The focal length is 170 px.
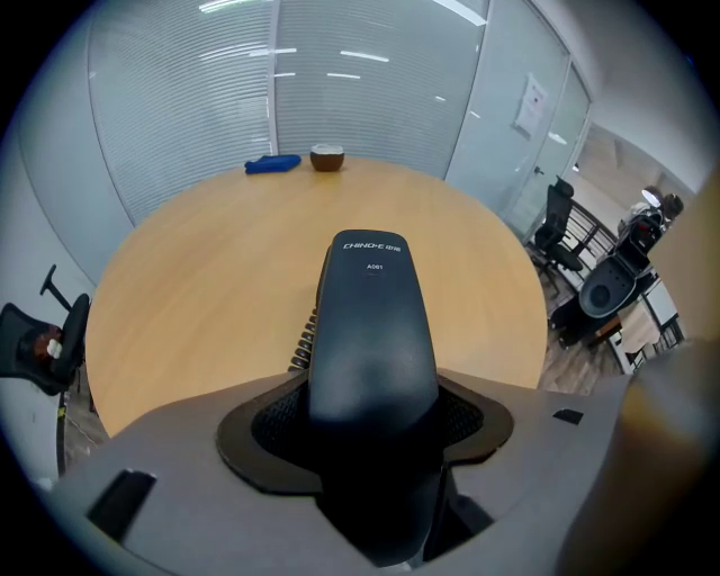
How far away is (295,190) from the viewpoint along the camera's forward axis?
31.9 cm

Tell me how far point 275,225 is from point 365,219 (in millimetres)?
137

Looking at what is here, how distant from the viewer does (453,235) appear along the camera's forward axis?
0.859 ft

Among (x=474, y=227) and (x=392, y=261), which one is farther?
(x=474, y=227)

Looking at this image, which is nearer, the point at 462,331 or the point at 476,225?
the point at 462,331

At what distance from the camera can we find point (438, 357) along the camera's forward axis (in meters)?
0.126

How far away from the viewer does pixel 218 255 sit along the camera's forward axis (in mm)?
172

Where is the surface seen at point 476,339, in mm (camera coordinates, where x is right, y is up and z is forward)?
(109, -50, 140)

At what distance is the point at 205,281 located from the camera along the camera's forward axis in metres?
0.145

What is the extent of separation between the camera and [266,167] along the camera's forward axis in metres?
0.404

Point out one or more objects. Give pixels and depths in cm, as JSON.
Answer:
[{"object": "tabletop", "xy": [204, 260], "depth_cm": 16.5}, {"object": "handset", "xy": [371, 327], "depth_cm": 9.0}]

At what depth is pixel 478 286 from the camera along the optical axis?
0.188 m

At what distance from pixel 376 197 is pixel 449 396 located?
0.353 metres

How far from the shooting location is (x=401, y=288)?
3.93 inches

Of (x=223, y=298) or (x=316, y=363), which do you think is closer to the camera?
(x=316, y=363)

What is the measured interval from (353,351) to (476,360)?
11.7cm

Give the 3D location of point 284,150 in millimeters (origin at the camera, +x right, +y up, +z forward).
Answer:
(-381, 672, 656)

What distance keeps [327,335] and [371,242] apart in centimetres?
6.5
